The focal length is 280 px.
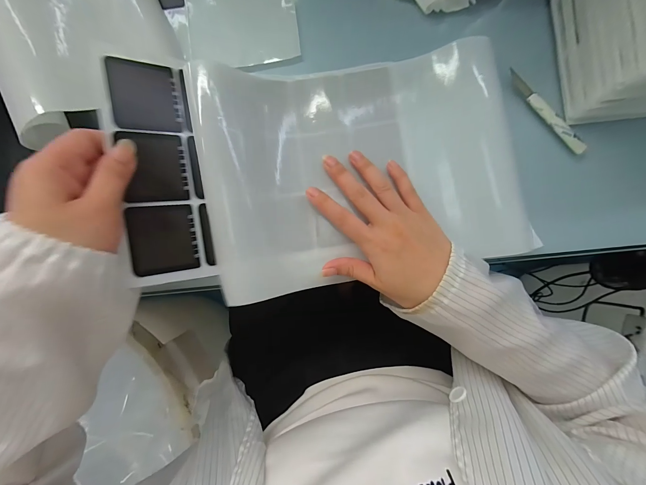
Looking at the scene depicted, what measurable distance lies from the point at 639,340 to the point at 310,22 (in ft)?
2.42

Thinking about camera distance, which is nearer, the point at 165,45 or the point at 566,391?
the point at 566,391

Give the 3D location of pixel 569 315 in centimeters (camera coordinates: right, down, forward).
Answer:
(57.5, 16.9, 64.8)

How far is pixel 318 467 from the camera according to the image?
0.22 m

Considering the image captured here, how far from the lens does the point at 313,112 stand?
283 mm

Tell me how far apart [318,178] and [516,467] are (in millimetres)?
279

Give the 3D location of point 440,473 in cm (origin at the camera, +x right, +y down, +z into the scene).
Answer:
(8.6, 16.8, 20.2)

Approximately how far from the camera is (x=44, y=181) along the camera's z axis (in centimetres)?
16.6

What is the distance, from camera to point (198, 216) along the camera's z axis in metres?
0.24

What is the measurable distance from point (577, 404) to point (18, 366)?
420mm

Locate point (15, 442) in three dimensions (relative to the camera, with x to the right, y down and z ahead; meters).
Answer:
(-0.193, 0.125, 0.174)

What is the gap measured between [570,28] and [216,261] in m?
0.41

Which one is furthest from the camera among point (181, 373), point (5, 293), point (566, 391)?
point (181, 373)

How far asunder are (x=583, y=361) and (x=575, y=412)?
1.92 inches

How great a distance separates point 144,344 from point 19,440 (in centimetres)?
32.2

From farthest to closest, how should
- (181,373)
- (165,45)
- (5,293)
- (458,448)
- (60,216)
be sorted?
(181,373), (165,45), (458,448), (60,216), (5,293)

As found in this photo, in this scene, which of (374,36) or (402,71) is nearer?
(402,71)

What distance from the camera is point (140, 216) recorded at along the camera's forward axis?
0.732 feet

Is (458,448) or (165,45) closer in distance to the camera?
(458,448)

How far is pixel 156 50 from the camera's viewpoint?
0.27 m

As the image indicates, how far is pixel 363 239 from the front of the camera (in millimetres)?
251

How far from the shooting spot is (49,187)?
0.17 metres

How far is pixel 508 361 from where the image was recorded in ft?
0.78
